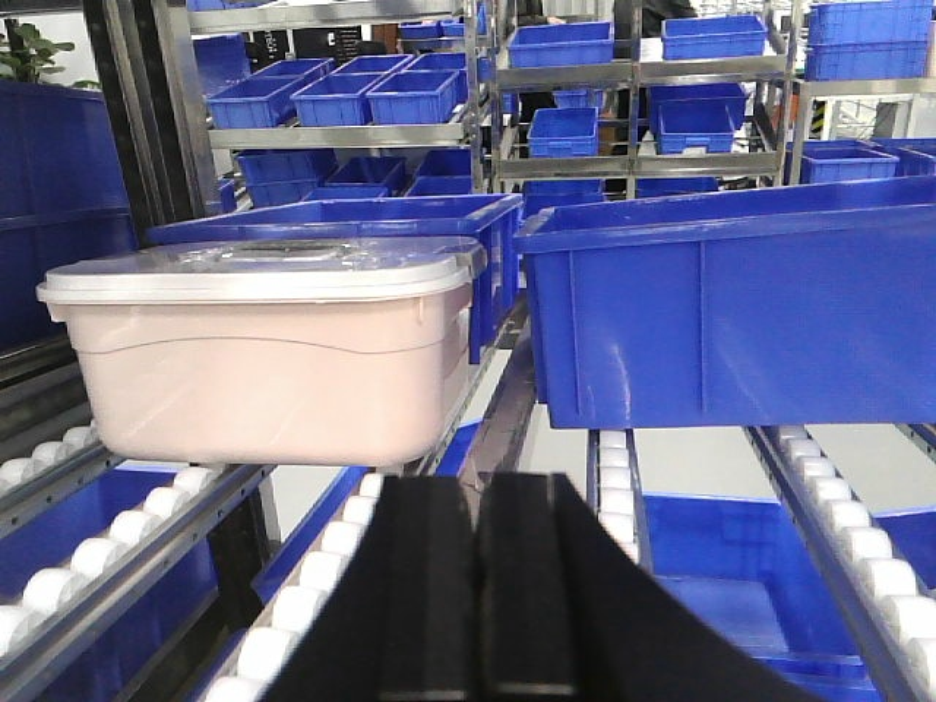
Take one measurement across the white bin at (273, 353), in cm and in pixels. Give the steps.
Real size ~ 28.7 cm
Opposite edges: (79, 359), (467, 349)
Size in the image = sqrt((467 - 79)**2 + (359 - 349)**2) = 388 px
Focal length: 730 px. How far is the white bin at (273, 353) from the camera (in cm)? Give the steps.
Distance = focal length * real size / size in the image = 730 * 28.7 / 388 = 54.0 cm
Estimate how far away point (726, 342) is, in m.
0.568
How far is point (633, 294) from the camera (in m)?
0.566
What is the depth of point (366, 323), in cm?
48.3
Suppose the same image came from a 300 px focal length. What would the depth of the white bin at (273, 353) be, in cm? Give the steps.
Distance = focal length * real size / size in the image = 300 * 28.7 / 388 = 22.2 cm
